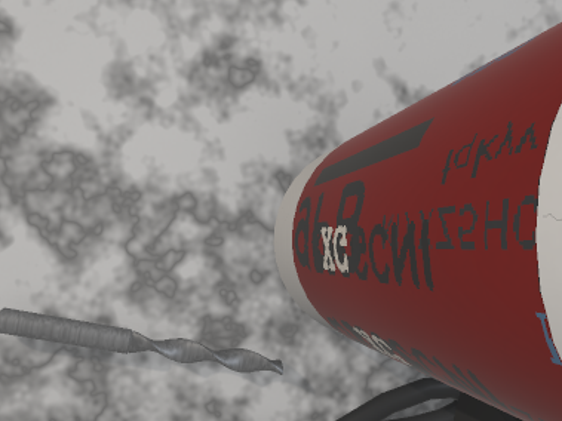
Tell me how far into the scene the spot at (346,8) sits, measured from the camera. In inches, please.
~5 in
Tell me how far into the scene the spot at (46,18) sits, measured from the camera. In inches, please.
~4 in
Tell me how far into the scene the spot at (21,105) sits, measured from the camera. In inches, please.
~4 in
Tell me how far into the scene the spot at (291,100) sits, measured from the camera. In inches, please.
~4 in
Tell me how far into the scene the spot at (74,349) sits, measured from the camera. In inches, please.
~4 in
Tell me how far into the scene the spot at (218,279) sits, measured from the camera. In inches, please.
~4 in
